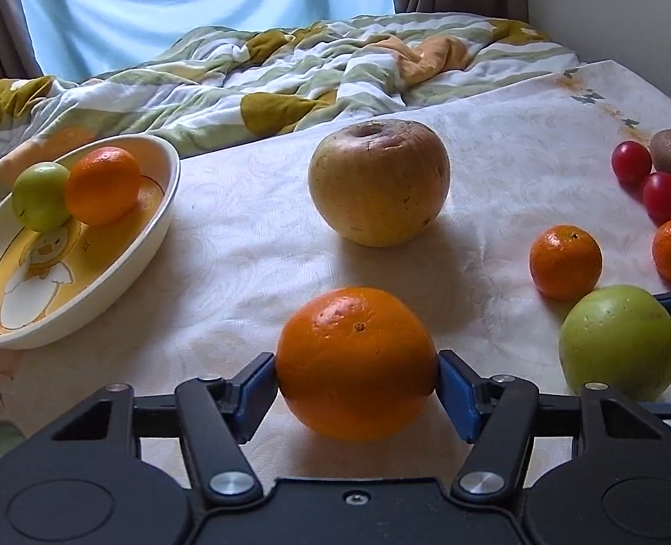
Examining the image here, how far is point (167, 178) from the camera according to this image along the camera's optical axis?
25.3 cm

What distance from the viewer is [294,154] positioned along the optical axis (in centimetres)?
28.9

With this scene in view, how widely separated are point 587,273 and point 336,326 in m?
0.12

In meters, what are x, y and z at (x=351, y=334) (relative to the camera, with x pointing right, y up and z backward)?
(0.005, -0.019, -0.126)

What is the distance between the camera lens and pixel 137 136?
279mm

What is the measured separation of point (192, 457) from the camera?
7.0cm

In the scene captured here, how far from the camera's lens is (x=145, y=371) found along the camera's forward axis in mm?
186

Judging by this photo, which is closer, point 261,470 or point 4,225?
point 261,470

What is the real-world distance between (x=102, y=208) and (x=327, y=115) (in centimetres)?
40.0

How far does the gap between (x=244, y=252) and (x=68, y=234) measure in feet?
0.48

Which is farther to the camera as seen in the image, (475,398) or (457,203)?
(457,203)

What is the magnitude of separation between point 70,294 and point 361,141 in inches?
7.49

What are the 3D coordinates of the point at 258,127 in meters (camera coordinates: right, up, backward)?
(-0.126, 0.232, -0.648)

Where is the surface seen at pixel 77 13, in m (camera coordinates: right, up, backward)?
(-0.898, 0.874, -1.047)

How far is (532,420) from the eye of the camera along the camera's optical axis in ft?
0.26

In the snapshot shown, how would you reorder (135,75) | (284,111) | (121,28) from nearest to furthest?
1. (284,111)
2. (135,75)
3. (121,28)

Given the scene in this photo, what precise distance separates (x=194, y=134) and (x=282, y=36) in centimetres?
50.8

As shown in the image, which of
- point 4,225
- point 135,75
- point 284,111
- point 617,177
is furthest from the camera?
point 135,75

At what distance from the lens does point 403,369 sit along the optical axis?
12.3 centimetres

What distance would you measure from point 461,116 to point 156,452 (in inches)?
11.77

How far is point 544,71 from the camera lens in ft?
2.31

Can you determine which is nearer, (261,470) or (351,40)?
(261,470)

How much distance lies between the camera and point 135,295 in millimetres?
219
